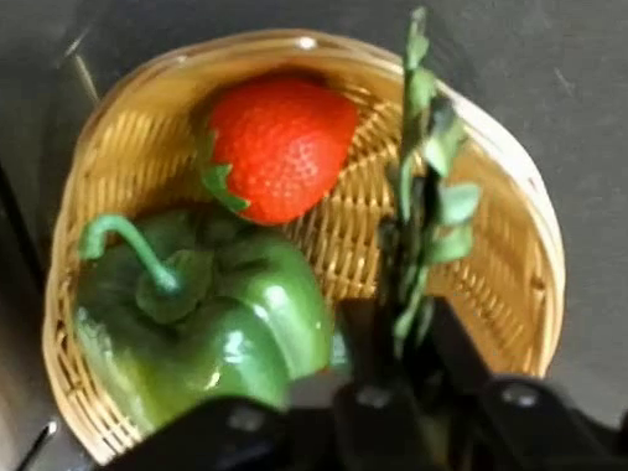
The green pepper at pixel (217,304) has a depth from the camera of 11.1 inches.
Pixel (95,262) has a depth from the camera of 11.7 inches.
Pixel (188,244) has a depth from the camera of 11.9 inches.
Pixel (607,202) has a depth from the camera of 12.2 inches.
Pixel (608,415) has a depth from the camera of 14.4 inches.
